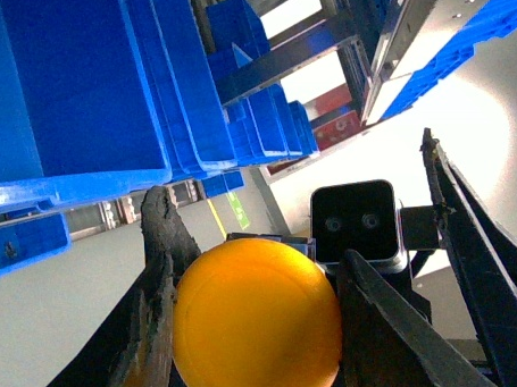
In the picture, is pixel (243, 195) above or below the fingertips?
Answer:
Pixel (243, 195) appears above the fingertips in the picture.
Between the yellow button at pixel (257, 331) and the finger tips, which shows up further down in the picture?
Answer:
In the picture, the yellow button at pixel (257, 331) appears further down.
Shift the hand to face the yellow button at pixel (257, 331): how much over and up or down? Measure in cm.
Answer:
Shift 0.0 centimetres right and 0.3 centimetres down.
